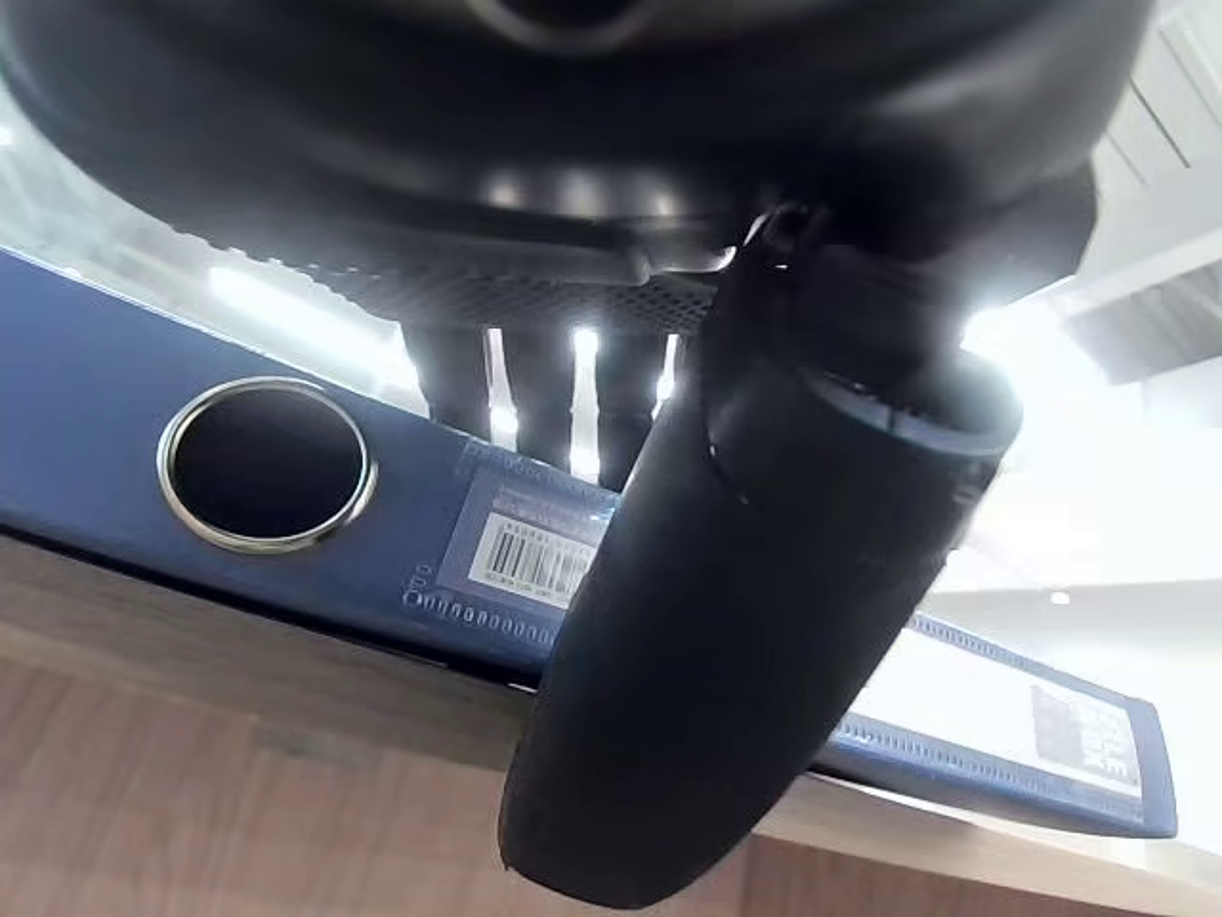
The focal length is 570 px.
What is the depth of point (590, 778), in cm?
6.4
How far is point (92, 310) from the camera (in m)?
0.094
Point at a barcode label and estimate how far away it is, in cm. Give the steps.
Position in the image: (524, 558)
Opposite edges: (520, 595), (542, 530)
Span in the image = sqrt((542 - 520)^2 + (595 - 530)^2) = 69 px
Actual span ≈ 1.1 cm
Distance = focal length * actual span / span in the image = 570 * 1.1 / 69 = 9.1 cm
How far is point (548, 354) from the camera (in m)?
0.114
